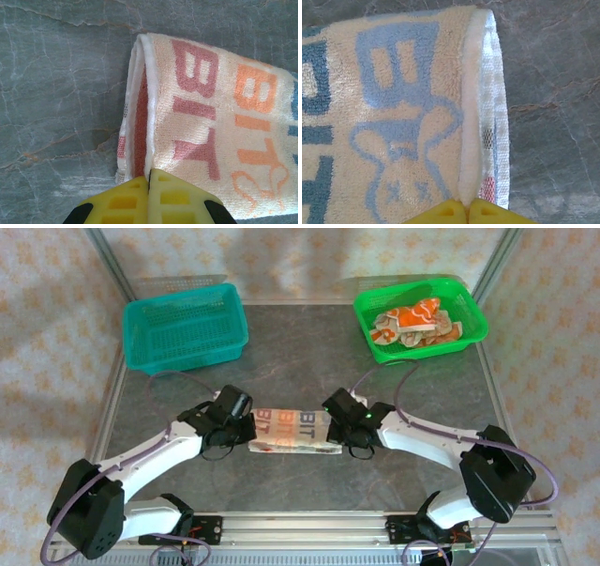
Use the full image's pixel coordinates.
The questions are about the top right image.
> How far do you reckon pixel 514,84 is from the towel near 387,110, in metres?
About 0.06 m.
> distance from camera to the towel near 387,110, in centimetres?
About 12 cm.
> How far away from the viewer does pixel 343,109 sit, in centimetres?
About 12 cm.
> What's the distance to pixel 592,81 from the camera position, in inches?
About 5 in.
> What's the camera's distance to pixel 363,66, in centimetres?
About 12 cm.
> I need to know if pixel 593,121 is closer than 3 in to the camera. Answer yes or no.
No.
